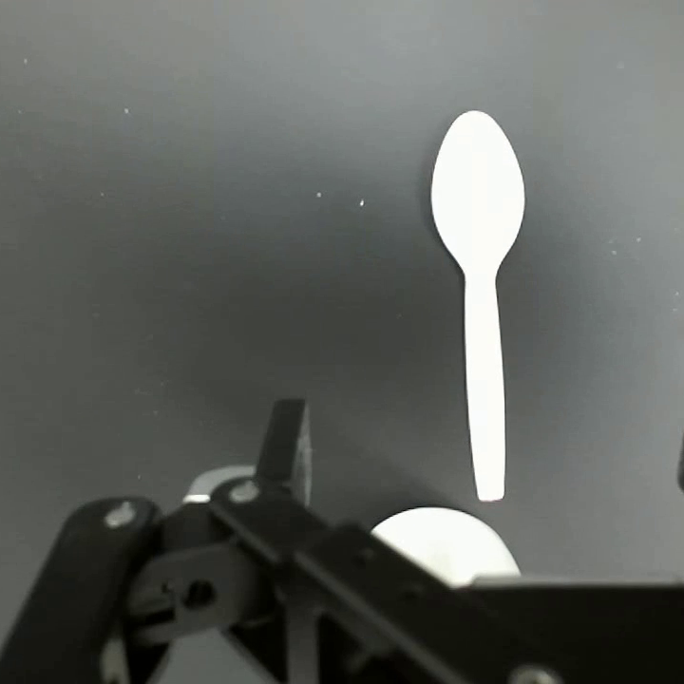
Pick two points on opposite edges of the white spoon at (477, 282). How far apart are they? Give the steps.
True size: about 14.5 cm
Endpoints: (477, 111), (477, 496)
Apparent size = 496 - 111 = 385 px
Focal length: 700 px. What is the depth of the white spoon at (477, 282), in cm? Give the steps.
Distance from the camera = focal length * true size / apparent size = 700 * 14.5 / 385 = 26.4 cm
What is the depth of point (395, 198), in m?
0.246
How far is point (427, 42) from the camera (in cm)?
23.2
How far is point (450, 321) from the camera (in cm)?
25.7
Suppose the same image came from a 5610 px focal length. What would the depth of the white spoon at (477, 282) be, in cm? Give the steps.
Distance from the camera = focal length * true size / apparent size = 5610 * 14.5 / 385 = 211.3 cm
